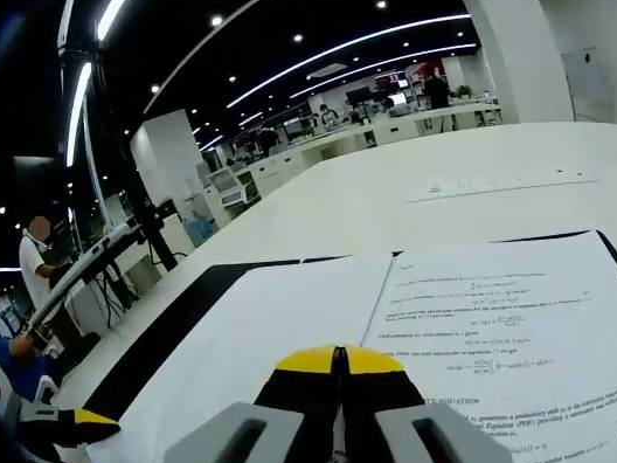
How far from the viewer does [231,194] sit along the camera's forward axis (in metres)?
3.119

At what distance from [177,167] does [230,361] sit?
471.3 centimetres

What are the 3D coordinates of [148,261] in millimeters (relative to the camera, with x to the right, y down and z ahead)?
(-1206, 207, 1564)

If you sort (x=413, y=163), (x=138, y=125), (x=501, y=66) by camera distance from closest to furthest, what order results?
(x=413, y=163)
(x=501, y=66)
(x=138, y=125)

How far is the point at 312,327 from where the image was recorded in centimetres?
15.7

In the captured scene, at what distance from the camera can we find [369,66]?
202.97 inches

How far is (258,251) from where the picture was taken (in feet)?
1.133

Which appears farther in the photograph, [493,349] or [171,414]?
[171,414]

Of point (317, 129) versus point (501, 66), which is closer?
point (501, 66)

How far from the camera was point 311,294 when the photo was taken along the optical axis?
0.639 feet

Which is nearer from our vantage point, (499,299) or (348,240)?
(499,299)

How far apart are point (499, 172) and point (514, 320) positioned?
0.945 ft

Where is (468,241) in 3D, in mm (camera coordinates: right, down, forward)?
(134, 7, 178)

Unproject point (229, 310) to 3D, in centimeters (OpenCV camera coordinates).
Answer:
(-8.0, 7.7, 22.8)

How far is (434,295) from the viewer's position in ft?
0.439

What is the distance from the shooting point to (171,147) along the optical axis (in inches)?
154.98

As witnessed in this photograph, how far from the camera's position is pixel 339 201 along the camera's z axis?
0.408 metres

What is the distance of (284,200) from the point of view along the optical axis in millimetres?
580

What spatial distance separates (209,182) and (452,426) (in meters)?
3.877

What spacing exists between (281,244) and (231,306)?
0.125 m

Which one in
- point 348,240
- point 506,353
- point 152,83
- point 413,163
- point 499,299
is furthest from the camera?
point 152,83

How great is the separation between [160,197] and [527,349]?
4894 mm

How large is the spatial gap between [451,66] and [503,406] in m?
7.204
